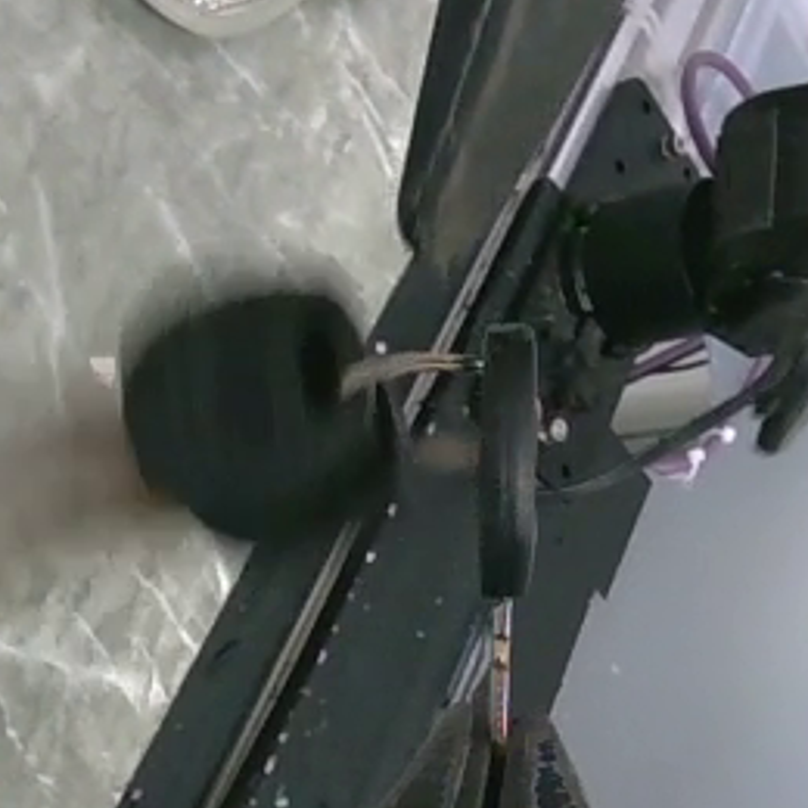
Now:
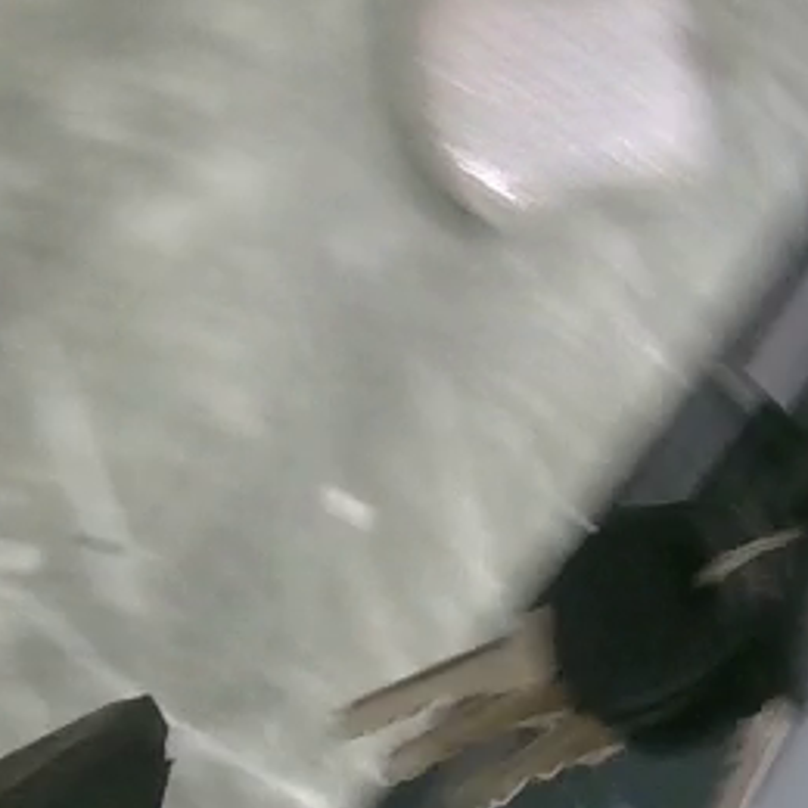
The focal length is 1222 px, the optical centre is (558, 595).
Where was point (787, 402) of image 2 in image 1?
[578, 190]
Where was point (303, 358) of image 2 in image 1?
[11, 213]
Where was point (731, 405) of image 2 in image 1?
[517, 201]
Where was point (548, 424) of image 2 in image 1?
[314, 248]
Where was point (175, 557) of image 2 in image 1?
out of view
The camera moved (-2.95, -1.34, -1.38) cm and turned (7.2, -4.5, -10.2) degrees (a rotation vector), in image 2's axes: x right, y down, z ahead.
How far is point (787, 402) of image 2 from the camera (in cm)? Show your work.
Same point in image 1: (578, 190)
Lens distortion: small
Without the rotation = (578, 190) rotated by (-7.2, 4.5, 10.2) degrees = (728, 370)
Shift in x = 728 - 787 = -59 px
Pixels from centre = 728 - 558 = 170 px
Depth = (focal length * move right - pixels from centre * move ahead) / shift = (1222 * (-2.95) - 170 * (-1.38)) / (-59) = (-3604.9 - (-234.6)) / (-59) = -3370.3 / (-59) = 57.1 cm
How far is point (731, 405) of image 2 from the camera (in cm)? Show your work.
Same point in image 1: (517, 201)
Lens distortion: small
Without the rotation = (517, 201) rotated by (-7.2, 4.5, 10.2) degrees = (667, 371)
Shift in x = 667 - 731 = -64 px
Pixels from centre = 667 - 558 = 109 px
Depth = (focal length * move right - pixels from centre * move ahead) / shift = (1222 * (-2.95) - 109 * (-1.38)) / (-64) = (-3604.9 - (-150.42)) / (-64) = -3454.48 / (-64) = 54.0 cm
